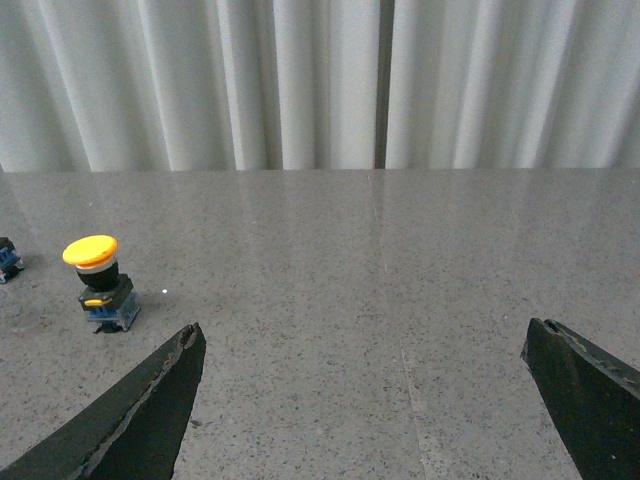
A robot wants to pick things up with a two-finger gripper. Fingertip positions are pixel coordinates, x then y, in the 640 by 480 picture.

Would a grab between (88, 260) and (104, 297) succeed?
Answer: Yes

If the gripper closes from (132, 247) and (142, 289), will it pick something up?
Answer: No

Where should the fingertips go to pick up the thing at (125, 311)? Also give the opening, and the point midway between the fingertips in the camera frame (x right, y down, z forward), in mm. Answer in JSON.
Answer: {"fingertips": [[58, 287], [137, 263]], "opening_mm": 60, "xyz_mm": [-182, 25, 327]}

